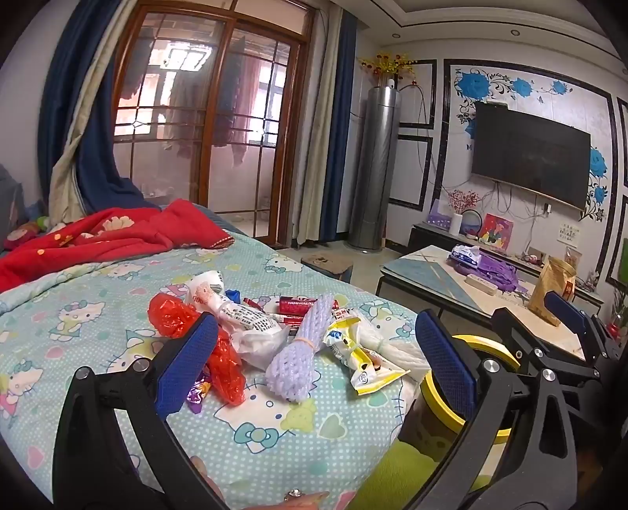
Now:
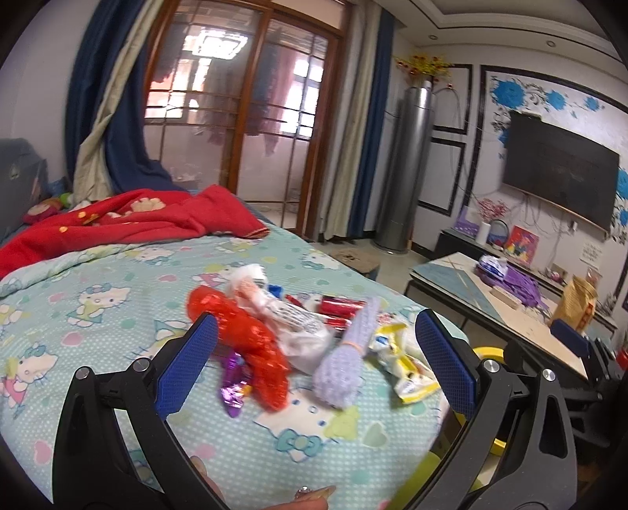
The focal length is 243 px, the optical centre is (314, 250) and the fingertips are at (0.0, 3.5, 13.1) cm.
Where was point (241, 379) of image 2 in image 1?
[201, 377]
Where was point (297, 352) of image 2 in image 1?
[249, 349]
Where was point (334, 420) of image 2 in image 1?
[290, 413]
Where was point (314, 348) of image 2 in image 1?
[265, 344]
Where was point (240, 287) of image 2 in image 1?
[197, 293]
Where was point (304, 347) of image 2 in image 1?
[256, 344]
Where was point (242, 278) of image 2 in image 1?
[199, 285]
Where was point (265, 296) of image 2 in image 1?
[221, 300]
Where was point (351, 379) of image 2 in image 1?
[300, 373]
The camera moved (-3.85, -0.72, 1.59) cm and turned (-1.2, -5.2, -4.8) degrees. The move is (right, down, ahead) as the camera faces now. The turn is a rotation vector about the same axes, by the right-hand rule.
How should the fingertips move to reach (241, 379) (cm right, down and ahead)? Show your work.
Same point in image 1: (201, 377)
Lens distortion: too large to triangulate
Depth by eye ≈ 19.8 cm
Right of the camera ≈ -6.8 cm
Down from the camera ≈ 12.2 cm
From the fingertips = (right, down, depth) − fingertips = (-6.8, 12.2, 19.8) − (0.0, 3.5, 13.1) = (-6.8, 8.7, 6.7) cm
Between the fingers? no
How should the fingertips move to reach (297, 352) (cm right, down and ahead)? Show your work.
Same point in image 1: (249, 349)
Lens distortion: too large to triangulate
Depth by eye ≈ 23.5 cm
Right of the camera ≈ -1.7 cm
Down from the camera ≈ 10.6 cm
From the fingertips = (right, down, depth) − fingertips = (-1.7, 10.6, 23.5) − (0.0, 3.5, 13.1) = (-1.7, 7.1, 10.4) cm
Between the fingers? no
